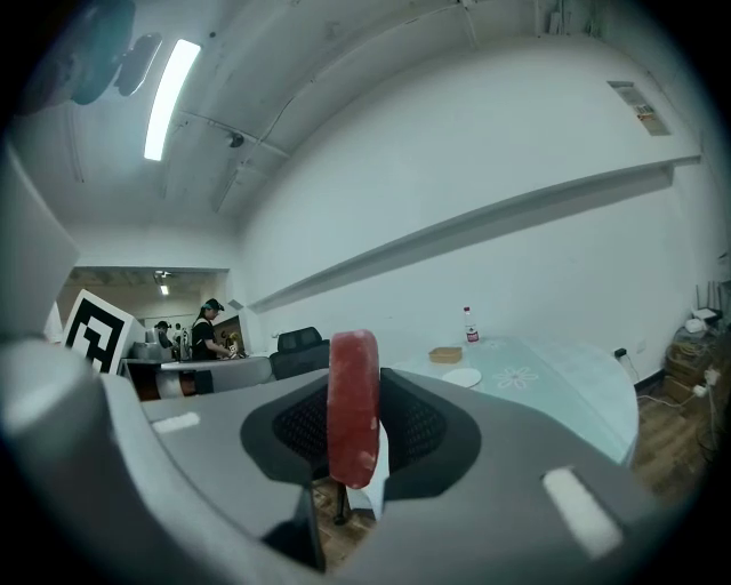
[request] What's the z-distance of the surface at (223, 261) from the camera?
[reply] Approx. 236 cm
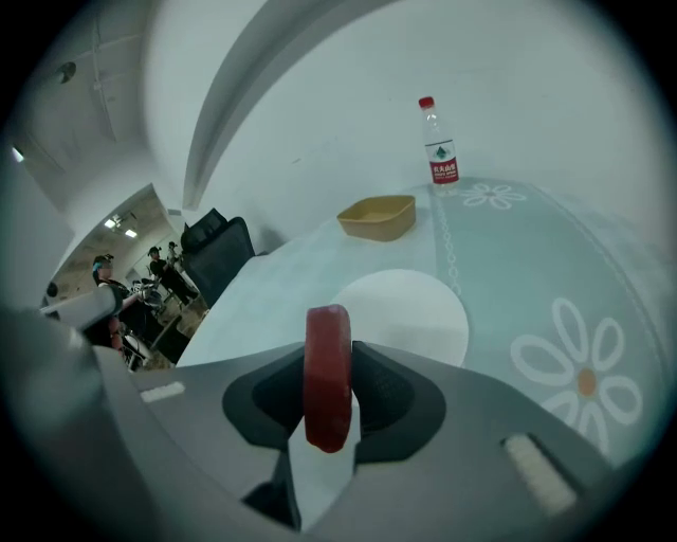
[request] What's the z-distance of the surface at (359, 318) from the camera?
[reply] Approx. 18 cm
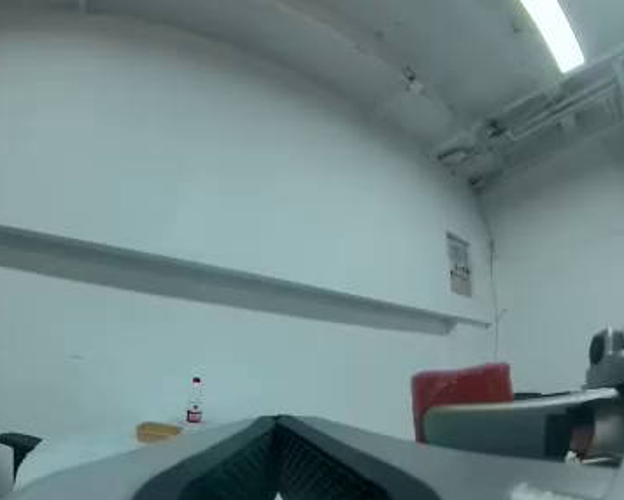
[request] What's the z-distance of the surface at (290, 265) from the camera?
[reply] Approx. 140 cm
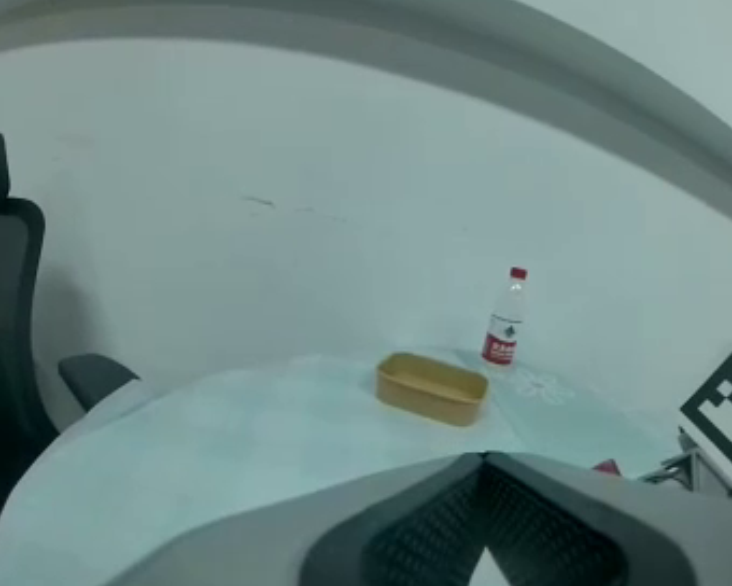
[request] What's the z-distance of the surface at (683, 115) from the camera?
[reply] Approx. 51 cm
